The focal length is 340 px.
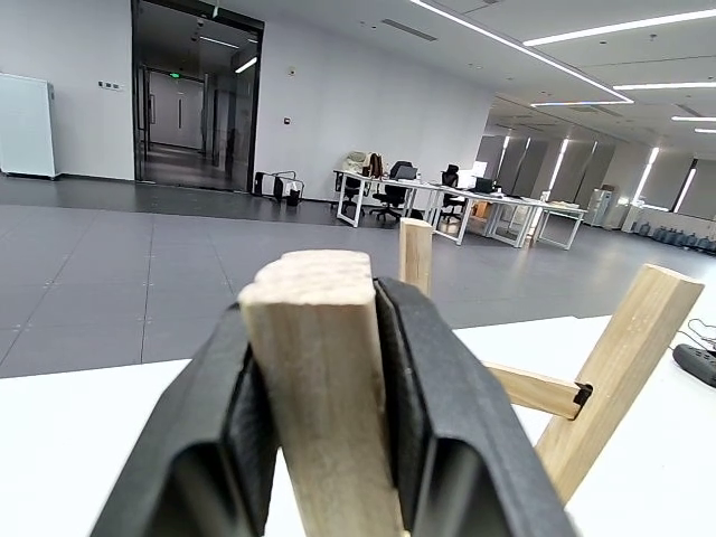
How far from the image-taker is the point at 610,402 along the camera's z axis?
0.21 meters

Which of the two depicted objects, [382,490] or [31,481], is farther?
[31,481]

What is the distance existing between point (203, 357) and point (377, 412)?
0.115 ft

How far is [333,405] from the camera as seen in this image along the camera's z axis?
67mm

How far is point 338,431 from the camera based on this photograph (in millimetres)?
69

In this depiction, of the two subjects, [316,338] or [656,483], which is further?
[656,483]

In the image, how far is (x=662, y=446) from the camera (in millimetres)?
401

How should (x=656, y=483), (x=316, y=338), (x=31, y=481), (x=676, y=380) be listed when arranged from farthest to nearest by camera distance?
(x=676, y=380) → (x=656, y=483) → (x=31, y=481) → (x=316, y=338)

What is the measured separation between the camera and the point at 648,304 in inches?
7.99

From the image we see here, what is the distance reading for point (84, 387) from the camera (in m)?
0.34

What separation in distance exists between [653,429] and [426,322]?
55.0 centimetres

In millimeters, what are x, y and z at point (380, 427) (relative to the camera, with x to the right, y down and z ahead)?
(5, 30, 68)

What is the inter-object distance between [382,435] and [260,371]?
2.8 cm

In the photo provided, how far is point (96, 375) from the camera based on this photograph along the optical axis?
0.36m

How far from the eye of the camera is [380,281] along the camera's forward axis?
81mm

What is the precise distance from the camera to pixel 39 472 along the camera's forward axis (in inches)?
9.91

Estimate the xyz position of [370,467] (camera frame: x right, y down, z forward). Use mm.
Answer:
(4, 39, 72)

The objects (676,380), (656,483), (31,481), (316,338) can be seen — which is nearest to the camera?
(316,338)

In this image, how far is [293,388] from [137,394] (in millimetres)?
355

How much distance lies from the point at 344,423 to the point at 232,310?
0.03m

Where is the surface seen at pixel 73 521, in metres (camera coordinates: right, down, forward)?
(-0.190, 0.164, 0.226)

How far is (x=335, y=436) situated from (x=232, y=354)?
27 mm

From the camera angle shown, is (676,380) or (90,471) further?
(676,380)
